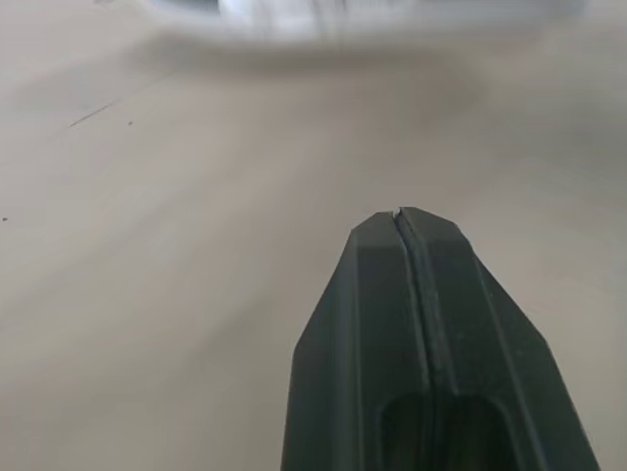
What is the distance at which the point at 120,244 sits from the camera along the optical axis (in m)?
0.225

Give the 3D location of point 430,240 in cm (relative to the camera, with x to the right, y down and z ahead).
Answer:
(1.7, 0.1, 7.5)

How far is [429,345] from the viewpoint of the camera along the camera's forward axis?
61 millimetres

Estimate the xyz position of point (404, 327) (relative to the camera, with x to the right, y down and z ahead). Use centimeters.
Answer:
(1.1, 1.1, 6.3)

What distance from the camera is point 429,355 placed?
0.060 metres

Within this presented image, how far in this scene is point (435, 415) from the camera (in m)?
0.059

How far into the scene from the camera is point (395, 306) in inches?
2.55

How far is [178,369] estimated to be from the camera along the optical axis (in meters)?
0.176

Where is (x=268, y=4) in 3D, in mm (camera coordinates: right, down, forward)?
(-21, -108, 246)

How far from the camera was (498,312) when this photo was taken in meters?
0.064

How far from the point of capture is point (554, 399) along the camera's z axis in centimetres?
5.8

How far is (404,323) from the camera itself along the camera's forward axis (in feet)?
0.207
